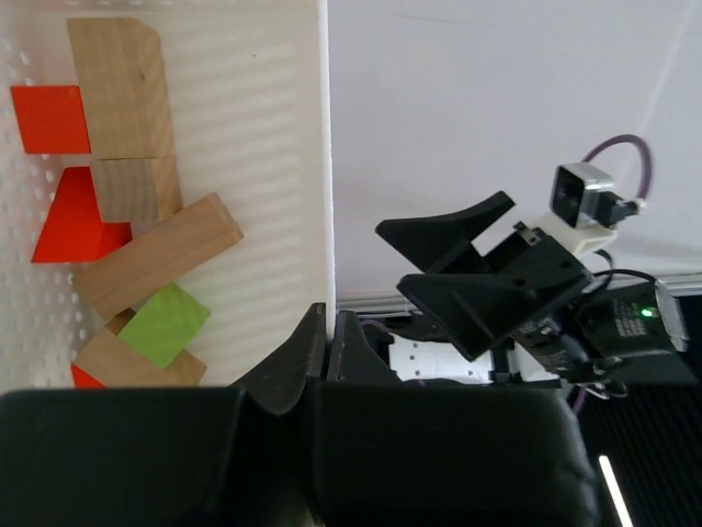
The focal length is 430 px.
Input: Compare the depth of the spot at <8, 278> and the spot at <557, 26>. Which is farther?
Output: spot at <557, 26>
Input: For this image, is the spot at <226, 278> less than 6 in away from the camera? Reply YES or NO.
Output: NO
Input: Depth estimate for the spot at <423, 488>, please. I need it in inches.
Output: 1.2
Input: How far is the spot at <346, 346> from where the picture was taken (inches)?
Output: 4.1
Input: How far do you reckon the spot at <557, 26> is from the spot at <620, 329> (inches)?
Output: 15.4
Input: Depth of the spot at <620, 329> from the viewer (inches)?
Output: 13.1
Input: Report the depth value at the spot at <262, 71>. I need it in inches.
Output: 7.1
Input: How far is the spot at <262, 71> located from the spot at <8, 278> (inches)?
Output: 5.5
